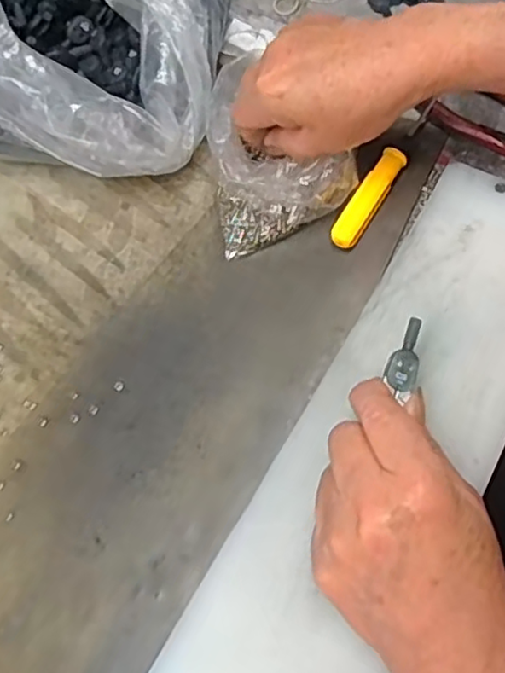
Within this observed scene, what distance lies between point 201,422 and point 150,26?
23.3cm

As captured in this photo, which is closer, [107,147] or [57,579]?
[57,579]

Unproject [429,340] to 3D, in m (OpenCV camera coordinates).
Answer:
(0.094, 0.001, 0.341)

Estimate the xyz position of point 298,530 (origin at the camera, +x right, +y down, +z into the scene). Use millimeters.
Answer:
(23, 88, 322)

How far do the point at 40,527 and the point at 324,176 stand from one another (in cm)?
22.8

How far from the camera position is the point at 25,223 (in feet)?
1.36

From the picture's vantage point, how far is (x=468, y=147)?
385 mm

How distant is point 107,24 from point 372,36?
0.22 metres

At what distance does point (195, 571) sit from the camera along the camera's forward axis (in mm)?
329

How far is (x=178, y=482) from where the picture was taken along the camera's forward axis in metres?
0.35

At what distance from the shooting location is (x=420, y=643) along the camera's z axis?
0.26 metres

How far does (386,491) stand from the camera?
263mm

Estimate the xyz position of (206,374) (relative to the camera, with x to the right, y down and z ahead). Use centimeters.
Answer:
(-2.3, 1.8, 36.4)

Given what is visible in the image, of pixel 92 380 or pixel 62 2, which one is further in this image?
pixel 62 2

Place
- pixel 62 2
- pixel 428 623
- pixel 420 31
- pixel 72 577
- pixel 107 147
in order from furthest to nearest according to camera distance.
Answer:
1. pixel 62 2
2. pixel 107 147
3. pixel 72 577
4. pixel 420 31
5. pixel 428 623

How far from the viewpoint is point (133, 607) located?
0.33m

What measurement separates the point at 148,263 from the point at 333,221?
0.11 m

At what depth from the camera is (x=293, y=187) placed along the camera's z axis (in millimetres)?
356

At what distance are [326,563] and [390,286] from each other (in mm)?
147

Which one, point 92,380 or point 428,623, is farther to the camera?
point 92,380

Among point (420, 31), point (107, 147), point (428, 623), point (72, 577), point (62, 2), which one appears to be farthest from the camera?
point (62, 2)

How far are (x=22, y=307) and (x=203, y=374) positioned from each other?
116 millimetres

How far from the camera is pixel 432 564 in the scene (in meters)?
0.26
